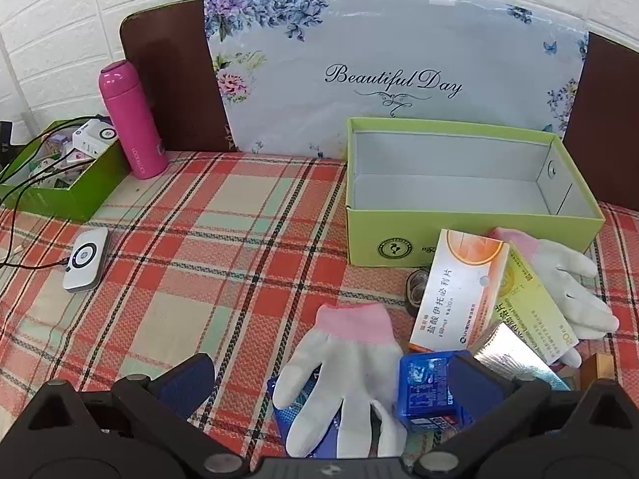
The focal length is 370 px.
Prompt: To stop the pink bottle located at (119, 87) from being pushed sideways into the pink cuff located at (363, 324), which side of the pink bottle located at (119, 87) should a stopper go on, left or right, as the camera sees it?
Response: right

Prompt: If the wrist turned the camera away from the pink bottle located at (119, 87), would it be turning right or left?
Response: right

